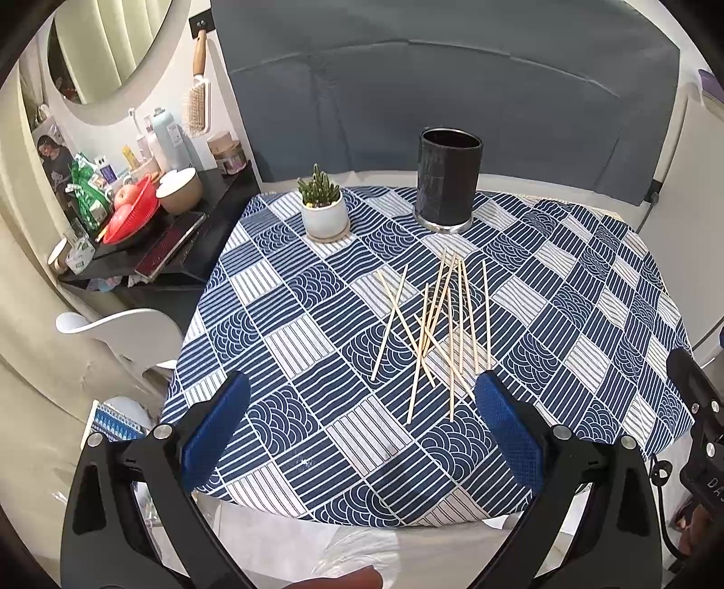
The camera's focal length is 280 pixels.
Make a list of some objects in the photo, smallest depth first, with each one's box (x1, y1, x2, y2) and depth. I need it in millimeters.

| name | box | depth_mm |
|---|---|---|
| black cylindrical container | [415, 128, 483, 233] | 371 |
| wooden hair brush | [184, 29, 210, 138] | 393 |
| red plastic basket | [103, 174, 160, 245] | 424 |
| potted cactus | [298, 164, 349, 242] | 439 |
| beige bowl | [156, 168, 203, 214] | 439 |
| light blue bottle | [152, 108, 191, 170] | 467 |
| white plastic chair | [56, 309, 183, 395] | 496 |

